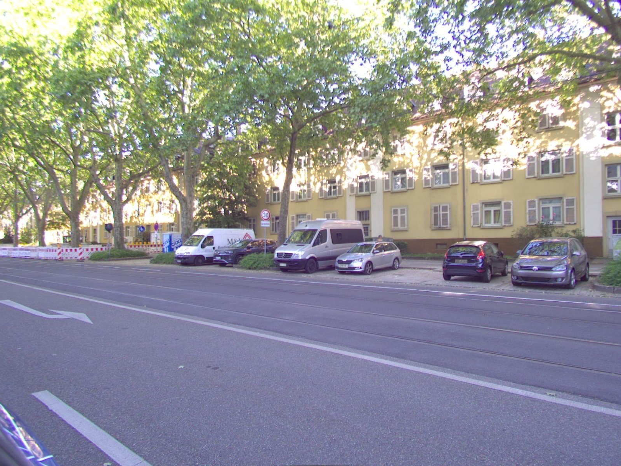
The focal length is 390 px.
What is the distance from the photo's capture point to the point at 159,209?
53.0m

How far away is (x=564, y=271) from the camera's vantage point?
37.8ft

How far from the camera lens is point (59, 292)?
11885 millimetres

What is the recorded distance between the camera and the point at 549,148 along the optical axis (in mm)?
23498

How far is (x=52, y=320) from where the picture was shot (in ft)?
24.5

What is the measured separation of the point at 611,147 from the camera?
21.4 meters

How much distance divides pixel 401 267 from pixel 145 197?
4473 cm

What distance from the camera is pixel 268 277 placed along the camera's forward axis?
1693cm

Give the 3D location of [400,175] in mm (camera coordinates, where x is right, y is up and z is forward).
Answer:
(7112, 4392, 30304)

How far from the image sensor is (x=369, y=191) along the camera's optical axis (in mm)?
31606

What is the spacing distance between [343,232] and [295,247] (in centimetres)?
341

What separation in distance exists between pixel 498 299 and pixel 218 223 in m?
32.6

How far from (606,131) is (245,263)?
2185 centimetres

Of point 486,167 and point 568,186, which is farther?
point 486,167

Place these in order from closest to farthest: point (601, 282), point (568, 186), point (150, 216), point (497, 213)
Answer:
point (601, 282) < point (568, 186) < point (497, 213) < point (150, 216)

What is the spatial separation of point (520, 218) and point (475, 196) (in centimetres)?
319

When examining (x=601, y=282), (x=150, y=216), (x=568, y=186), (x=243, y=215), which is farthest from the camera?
(x=150, y=216)

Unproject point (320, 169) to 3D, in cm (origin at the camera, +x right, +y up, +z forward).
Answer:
(94, 565, 3521)

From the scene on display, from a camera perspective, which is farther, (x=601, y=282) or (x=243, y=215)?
(x=243, y=215)

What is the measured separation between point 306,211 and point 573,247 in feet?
83.4

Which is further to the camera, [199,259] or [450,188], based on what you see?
[450,188]

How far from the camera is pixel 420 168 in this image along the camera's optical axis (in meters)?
28.9

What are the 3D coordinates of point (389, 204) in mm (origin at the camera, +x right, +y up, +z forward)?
(6259, 2221, 30615)
